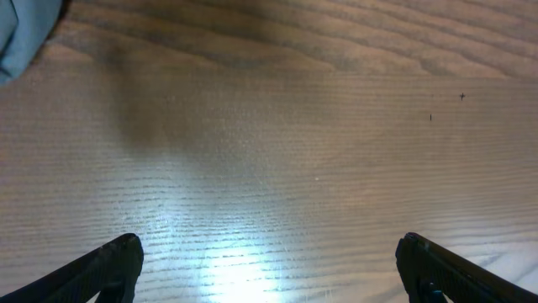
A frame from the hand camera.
Operator: distance from camera to the darker grey garment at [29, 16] (inches)? Answer in JSON.
Robot: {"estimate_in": 5.2}
Operator: Which way should I jog the tool to line it up with the darker grey garment, left or right? Answer in JSON.
Robot: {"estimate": "left"}
Operator: Based on the wrist camera image, which vertical direction must the end effector shift to point directly at the darker grey garment? Answer in JSON.
Robot: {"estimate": "up"}
